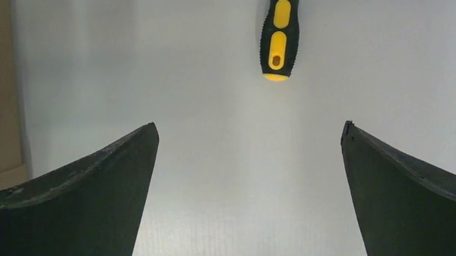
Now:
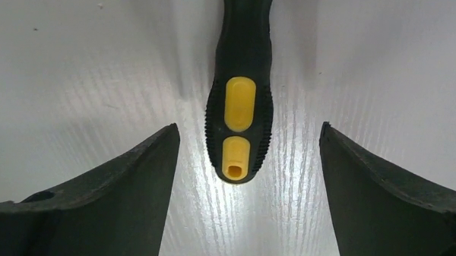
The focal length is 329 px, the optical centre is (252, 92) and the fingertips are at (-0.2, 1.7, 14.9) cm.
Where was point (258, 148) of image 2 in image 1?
[291, 43]
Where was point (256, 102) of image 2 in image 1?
[290, 15]
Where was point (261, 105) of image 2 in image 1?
[293, 17]
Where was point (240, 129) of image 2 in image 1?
[281, 27]
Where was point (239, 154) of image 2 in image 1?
[280, 44]
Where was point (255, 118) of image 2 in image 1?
[290, 23]
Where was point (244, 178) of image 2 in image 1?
[281, 68]
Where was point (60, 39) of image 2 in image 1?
out of view
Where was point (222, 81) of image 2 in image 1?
[273, 5]
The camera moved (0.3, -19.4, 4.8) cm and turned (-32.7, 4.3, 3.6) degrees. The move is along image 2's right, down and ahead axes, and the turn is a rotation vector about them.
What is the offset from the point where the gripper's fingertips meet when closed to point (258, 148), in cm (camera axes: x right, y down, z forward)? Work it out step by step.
Match in image 1: (291, 43)
Lens distortion: small
Without the rotation = (291, 43) rotated by (32.7, -4.3, -3.6) degrees = (262, -197)
Shift in y = -197 − 148 = -345 px
Pixels from centre = -197 − 92 = -289 px
Depth = (focal length × move down − pixels from centre × move ahead) ÷ shift = (329 × (-19.4) − (-289) × 4.8) ÷ (-345) = (-6382.6 − (-1387.2)) ÷ (-345) = -4995.4 ÷ (-345) = 14.5 cm
Right of the camera = (x − centre x) × depth ÷ focal length = (258 − 252) × 14.5 ÷ 329 = 0.3 cm
Down from the camera = (y − centre y) × depth ÷ focal length = (148 − 92) × 14.5 ÷ 329 = 2.5 cm
Offset = (right, down, depth) − fingertips = (0.3, 2.5, 14.5) − (-0.2, 1.7, 14.9) = (0.5, 0.8, -0.4) cm
Would closing now pinch that exact spot? yes
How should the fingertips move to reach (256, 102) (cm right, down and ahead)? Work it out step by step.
Match in image 1: (290, 15)
Lens distortion: small
Without the rotation = (290, 15) rotated by (32.7, -4.3, -3.6) degrees = (260, -248)
Shift in y = -248 − 102 = -350 px
Pixels from centre = -248 − 92 = -340 px
Depth = (focal length × move down − pixels from centre × move ahead) ÷ shift = (329 × (-19.4) − (-340) × 4.8) ÷ (-350) = (-6382.6 − (-1632)) ÷ (-350) = -4750.6 ÷ (-350) = 13.6 cm
Right of the camera = (x − centre x) × depth ÷ focal length = (256 − 252) × 13.6 ÷ 329 = 0.2 cm
Down from the camera = (y − centre y) × depth ÷ focal length = (102 − 92) × 13.6 ÷ 329 = 0.4 cm
Offset = (right, down, depth) − fingertips = (0.2, 0.4, 13.6) − (-0.2, 1.7, 14.9) = (0.4, -1.3, -1.3) cm
Would closing now pinch that exact spot? no
